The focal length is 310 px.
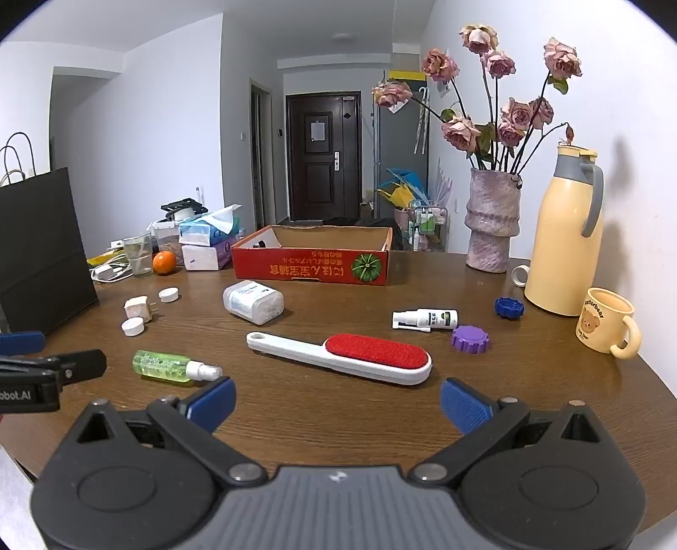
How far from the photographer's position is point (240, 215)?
3222 millimetres

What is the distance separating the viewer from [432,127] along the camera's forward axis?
2.557 meters

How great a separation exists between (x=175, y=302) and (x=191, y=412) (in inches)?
21.66

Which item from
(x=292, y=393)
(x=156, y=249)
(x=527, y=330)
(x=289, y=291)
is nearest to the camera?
(x=292, y=393)

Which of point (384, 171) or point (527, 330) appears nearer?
point (527, 330)

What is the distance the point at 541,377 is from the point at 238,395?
37.9cm

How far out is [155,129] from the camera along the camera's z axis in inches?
96.81

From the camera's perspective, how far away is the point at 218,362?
392 mm

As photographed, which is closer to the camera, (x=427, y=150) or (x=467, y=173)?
(x=467, y=173)

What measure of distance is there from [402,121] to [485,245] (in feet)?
8.825

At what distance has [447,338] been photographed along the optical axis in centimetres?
43.9

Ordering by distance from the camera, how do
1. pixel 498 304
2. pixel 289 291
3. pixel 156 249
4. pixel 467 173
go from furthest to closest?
pixel 467 173, pixel 156 249, pixel 289 291, pixel 498 304

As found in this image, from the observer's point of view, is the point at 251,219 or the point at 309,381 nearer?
the point at 309,381

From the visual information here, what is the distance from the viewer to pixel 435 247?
2.262 metres

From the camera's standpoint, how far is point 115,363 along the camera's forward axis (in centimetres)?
37.7

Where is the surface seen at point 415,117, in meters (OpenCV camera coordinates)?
(0.757, -1.887, 2.695)

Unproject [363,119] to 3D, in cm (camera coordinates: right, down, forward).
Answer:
(36.1, -285.1, 424.0)

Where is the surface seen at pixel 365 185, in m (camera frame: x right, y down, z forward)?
(0.395, -1.889, 4.694)

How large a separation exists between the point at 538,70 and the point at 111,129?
391.0cm

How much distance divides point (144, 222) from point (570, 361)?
3.692m

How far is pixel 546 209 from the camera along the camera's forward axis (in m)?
0.467

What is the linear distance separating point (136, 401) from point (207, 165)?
2.931 metres

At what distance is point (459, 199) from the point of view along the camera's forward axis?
1.848 metres
